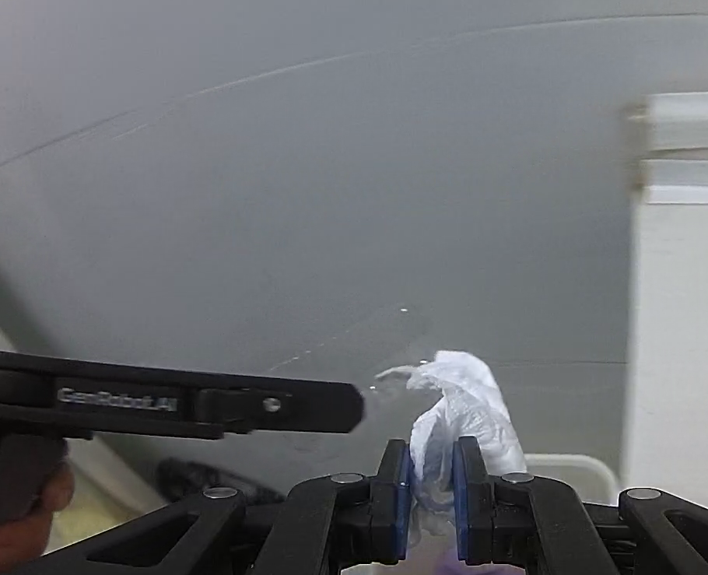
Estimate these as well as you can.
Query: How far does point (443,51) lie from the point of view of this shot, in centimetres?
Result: Its depth is about 34.0 centimetres.
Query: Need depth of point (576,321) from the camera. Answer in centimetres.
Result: Around 44.0 centimetres.
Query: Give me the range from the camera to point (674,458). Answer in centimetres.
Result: Point (674,458) sits about 20.2 centimetres away.
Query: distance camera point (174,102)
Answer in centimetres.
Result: It's 45.0 centimetres away.
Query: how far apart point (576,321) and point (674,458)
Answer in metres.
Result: Just about 0.247 metres.
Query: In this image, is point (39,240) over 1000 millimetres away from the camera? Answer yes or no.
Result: no
